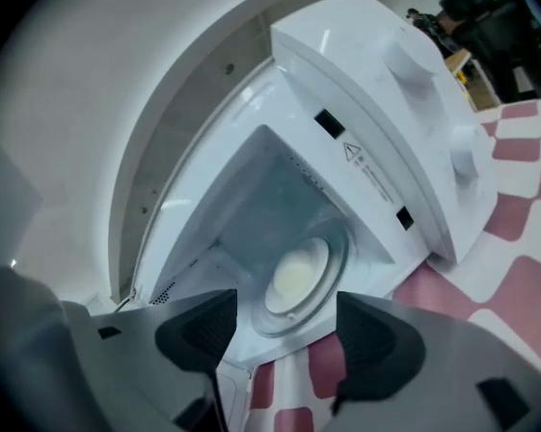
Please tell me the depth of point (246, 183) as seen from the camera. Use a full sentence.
Seen from the camera, point (246, 183) lies at a depth of 0.321 m.
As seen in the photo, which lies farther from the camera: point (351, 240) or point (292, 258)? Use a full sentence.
From the camera's viewpoint, the farther of point (351, 240) and point (292, 258) is point (292, 258).
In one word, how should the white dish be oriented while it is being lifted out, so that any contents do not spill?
Level
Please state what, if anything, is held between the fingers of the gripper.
The gripper is not holding anything between its fingers.
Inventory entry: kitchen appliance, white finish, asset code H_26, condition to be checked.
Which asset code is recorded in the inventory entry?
The recorded asset code is H_26.
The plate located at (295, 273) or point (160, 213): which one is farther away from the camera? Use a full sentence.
Of the plate located at (295, 273) and point (160, 213), the one sitting further away is the plate located at (295, 273).
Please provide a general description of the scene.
A white microwave oven stands with its door open on a surface covered with a red and white checked pattern. A white dish rests on the turntable inside the oven. Two dark-tipped gripper fingers are visible in the foreground.
